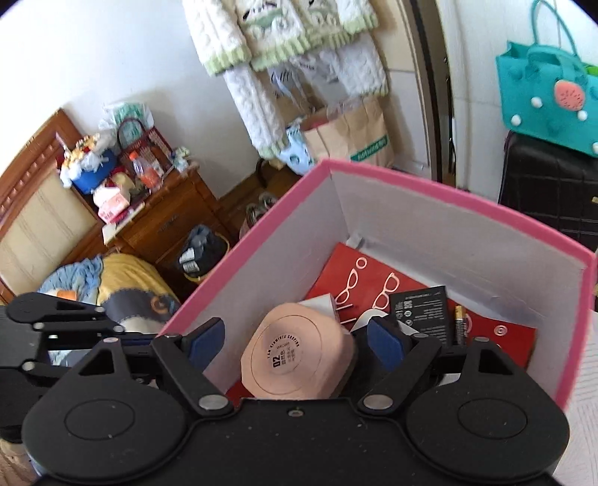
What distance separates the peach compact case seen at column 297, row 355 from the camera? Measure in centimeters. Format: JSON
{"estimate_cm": 17.1}
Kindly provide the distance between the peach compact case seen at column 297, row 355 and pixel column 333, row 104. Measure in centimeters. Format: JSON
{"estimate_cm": 108.6}
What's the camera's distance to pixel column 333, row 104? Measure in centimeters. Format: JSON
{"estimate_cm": 99.2}
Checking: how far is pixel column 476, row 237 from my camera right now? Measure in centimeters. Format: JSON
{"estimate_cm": 15.4}
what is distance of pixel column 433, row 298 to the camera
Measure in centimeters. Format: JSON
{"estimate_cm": 19.8}
